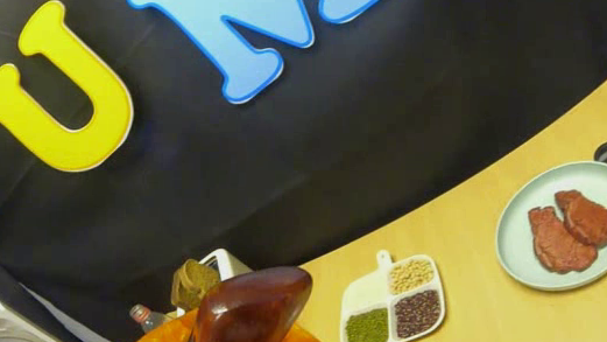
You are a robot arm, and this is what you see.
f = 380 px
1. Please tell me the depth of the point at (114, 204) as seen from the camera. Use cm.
69.5 cm
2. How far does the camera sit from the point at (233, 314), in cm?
8.2 cm
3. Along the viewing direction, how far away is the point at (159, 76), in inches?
22.5 in
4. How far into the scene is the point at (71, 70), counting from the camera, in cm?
56.7 cm
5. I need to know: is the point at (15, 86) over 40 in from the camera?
no
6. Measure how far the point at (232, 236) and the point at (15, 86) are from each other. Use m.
0.568 m
